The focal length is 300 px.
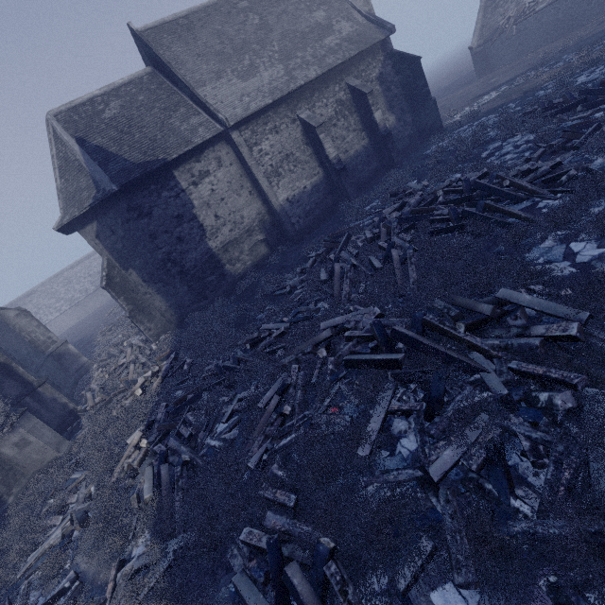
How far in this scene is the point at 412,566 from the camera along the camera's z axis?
346cm

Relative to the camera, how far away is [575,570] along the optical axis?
2.92 m

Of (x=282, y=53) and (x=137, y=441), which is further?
(x=282, y=53)

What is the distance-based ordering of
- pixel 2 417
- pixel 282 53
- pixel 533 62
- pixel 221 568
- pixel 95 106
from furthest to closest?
pixel 533 62
pixel 282 53
pixel 95 106
pixel 2 417
pixel 221 568

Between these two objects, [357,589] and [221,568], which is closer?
[357,589]

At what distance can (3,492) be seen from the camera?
988 cm

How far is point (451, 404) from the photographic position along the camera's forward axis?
4.76 m

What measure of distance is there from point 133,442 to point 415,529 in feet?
25.9

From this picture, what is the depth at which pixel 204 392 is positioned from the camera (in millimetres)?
9133

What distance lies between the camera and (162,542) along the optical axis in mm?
5434

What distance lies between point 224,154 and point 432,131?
15.1 meters

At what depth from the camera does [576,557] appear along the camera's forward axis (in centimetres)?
283

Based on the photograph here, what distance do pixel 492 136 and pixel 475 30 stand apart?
2765 centimetres

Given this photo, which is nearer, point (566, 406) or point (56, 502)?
point (566, 406)

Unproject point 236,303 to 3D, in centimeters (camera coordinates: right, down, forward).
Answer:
(-329, 7, 1515)

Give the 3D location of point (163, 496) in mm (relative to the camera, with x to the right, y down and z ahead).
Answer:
(-2827, 3938, 6133)

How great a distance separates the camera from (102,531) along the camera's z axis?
658 cm

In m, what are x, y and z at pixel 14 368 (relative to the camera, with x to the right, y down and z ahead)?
(-11.69, 2.67, 12.29)

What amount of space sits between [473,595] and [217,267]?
15444 mm

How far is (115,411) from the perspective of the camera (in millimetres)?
11203

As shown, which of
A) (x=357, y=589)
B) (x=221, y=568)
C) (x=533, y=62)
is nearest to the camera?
(x=357, y=589)

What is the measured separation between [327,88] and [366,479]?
20.1 m

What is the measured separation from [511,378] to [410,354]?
5.46 feet
